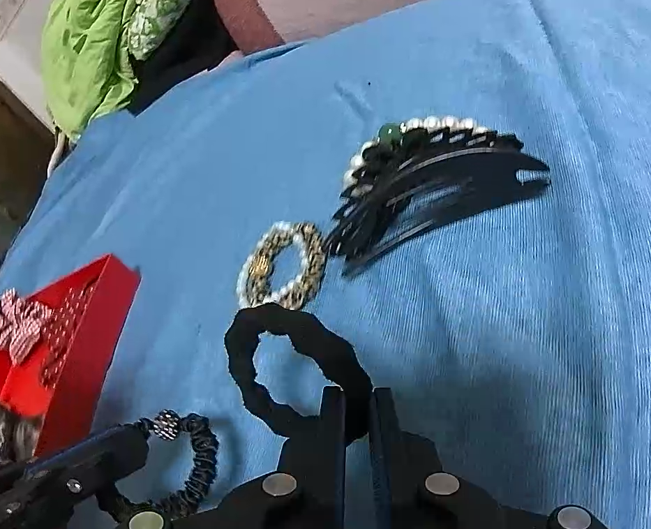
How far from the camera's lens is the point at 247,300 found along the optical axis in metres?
0.238

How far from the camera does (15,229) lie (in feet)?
3.350

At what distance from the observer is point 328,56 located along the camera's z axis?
42.9 centimetres

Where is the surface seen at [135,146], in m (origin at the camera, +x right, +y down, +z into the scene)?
(-0.288, -0.180, 0.588)

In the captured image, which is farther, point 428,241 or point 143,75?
point 143,75

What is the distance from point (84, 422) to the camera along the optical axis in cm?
24.8

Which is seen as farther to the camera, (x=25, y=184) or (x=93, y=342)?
(x=25, y=184)

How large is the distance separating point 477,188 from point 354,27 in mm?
384

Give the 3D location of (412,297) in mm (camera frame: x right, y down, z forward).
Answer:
(38, 14, 185)

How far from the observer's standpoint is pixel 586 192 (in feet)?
0.542

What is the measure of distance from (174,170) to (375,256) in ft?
1.033

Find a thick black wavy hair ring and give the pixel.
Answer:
[298, 364]

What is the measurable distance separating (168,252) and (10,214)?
1.060 metres

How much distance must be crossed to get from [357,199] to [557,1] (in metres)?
0.282

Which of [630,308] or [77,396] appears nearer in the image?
[630,308]

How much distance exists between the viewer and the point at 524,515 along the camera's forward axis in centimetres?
6.6

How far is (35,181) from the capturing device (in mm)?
1087

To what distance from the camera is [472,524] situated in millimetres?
63
